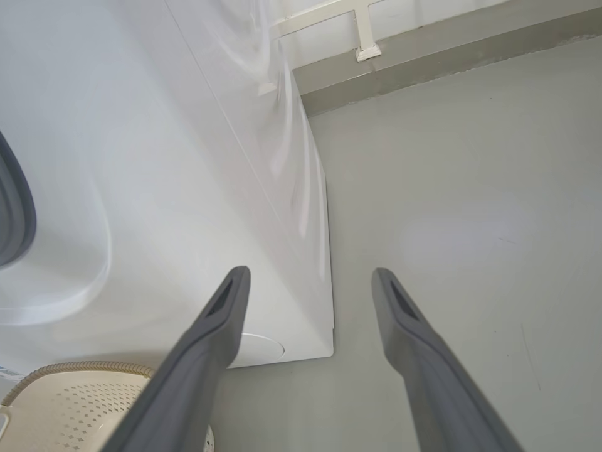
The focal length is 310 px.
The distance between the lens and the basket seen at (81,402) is 436 mm.
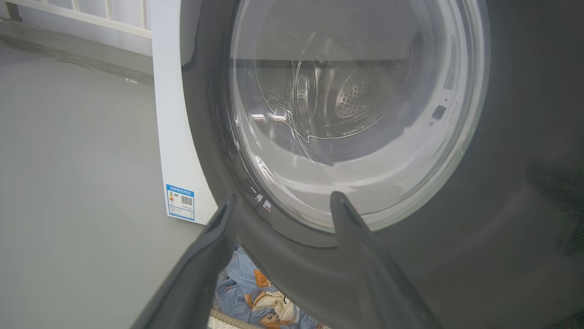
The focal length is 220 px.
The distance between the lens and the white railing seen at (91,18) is 1015 mm.
